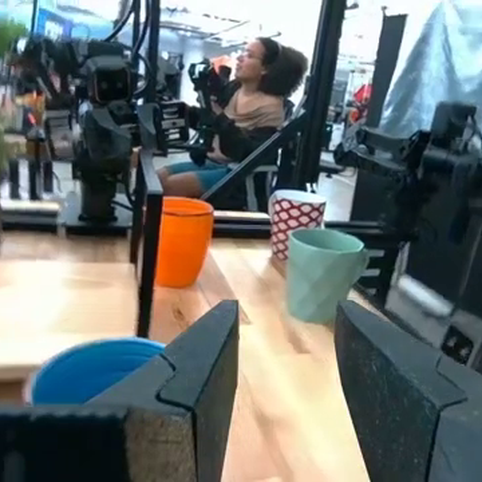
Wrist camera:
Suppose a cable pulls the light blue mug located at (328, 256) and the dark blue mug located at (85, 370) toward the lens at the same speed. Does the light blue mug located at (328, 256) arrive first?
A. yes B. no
B

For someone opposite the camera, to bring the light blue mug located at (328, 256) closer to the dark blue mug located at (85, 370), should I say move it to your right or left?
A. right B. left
A

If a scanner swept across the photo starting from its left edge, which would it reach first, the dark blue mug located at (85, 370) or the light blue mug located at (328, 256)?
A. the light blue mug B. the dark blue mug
B

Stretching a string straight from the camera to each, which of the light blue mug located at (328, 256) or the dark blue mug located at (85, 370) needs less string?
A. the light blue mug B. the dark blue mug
B

